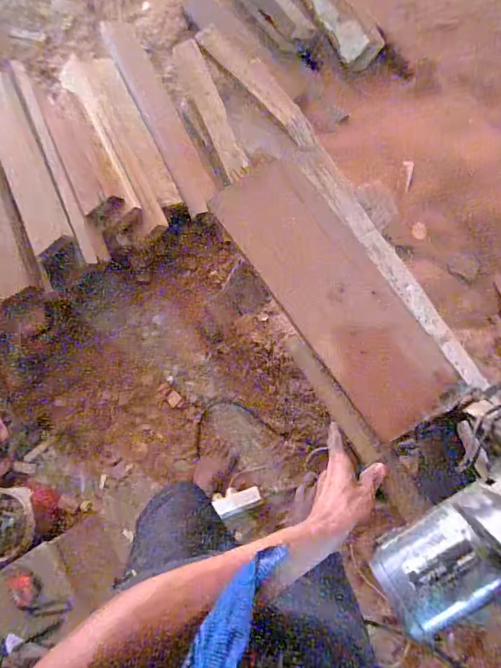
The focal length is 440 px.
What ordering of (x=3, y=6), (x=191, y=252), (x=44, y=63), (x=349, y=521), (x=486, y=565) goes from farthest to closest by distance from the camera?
(x=3, y=6) > (x=44, y=63) > (x=191, y=252) > (x=349, y=521) > (x=486, y=565)

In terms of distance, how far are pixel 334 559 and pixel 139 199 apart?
113.2 cm

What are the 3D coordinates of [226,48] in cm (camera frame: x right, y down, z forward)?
(-3.5, -42.3, 65.1)

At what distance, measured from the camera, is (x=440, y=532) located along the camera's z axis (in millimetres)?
407

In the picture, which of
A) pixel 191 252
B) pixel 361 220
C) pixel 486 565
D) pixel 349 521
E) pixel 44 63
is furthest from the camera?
pixel 44 63

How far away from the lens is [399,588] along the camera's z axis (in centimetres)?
39.5

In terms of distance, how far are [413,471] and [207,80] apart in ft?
1.989

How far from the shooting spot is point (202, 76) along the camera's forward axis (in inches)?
25.69

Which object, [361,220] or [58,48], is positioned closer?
[361,220]

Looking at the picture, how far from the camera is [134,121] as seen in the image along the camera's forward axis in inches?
58.51

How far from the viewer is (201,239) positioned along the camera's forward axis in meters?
0.582

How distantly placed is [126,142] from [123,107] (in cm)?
19.2

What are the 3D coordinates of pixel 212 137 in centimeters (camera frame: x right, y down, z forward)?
(-5.6, -29.2, 65.2)

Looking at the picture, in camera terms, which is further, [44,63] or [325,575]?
[44,63]

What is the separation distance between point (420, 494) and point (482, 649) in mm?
153

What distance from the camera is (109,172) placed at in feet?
4.227

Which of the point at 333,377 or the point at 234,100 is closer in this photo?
the point at 333,377

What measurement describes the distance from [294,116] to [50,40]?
5.515 ft

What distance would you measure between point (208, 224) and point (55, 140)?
1045 millimetres

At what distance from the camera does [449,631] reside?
383 millimetres

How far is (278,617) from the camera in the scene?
1.285ft

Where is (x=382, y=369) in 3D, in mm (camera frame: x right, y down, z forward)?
(176, 47, 588)

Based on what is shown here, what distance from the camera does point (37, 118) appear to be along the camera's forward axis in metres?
1.385
